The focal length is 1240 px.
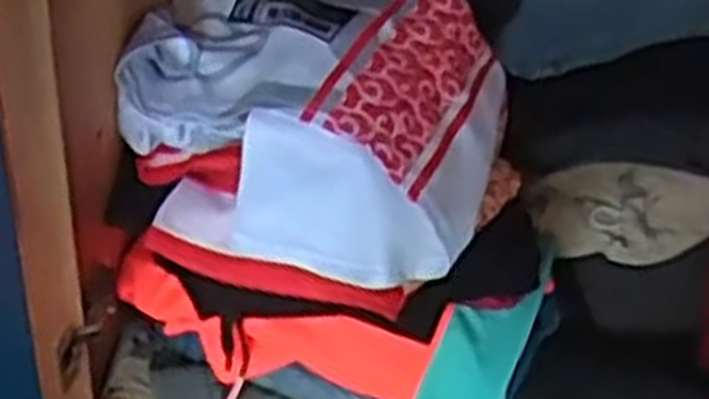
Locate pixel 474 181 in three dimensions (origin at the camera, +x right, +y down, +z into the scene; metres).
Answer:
(0.086, -0.013, 0.893)

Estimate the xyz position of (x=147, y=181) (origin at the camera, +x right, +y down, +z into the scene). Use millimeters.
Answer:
(-151, -13, 907)

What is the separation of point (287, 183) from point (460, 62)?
159 millimetres

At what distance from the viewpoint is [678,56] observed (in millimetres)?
966

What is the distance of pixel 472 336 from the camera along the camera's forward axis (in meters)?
0.917

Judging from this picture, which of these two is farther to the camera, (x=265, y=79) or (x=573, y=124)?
(x=573, y=124)

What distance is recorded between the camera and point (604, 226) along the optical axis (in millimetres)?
1021

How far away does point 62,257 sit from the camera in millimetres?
817

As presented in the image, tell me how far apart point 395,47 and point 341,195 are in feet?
0.381

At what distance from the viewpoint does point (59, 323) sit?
84.6cm

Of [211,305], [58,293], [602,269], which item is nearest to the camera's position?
[58,293]

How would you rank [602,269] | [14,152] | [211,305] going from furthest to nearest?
[602,269], [211,305], [14,152]

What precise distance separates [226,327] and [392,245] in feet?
0.529

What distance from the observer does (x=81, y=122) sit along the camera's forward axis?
0.821m

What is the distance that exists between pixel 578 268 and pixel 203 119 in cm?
34.5

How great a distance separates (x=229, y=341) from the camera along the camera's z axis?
930 mm

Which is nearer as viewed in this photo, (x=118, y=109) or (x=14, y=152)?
(x=14, y=152)

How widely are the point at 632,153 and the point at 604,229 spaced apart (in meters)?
0.071

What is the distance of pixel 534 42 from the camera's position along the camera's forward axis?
965 mm

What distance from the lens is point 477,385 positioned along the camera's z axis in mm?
927

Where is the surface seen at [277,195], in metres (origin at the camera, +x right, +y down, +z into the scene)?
(-0.053, -0.003, 0.856)

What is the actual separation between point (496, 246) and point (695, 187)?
8.26 inches

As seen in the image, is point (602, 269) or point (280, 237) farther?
point (602, 269)
